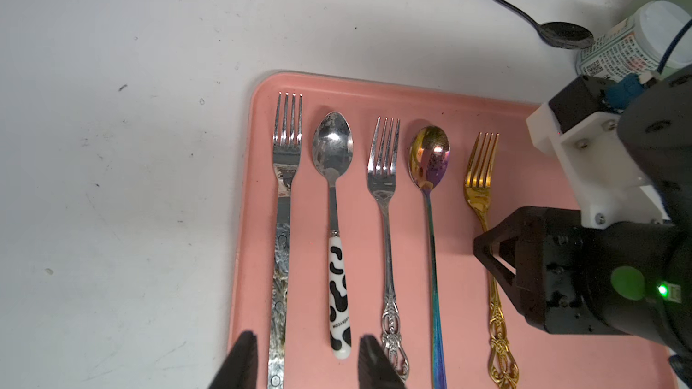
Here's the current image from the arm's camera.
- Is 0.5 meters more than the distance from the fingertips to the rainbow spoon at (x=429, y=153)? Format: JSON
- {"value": true}
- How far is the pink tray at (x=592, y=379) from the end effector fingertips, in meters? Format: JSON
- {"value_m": 0.318}
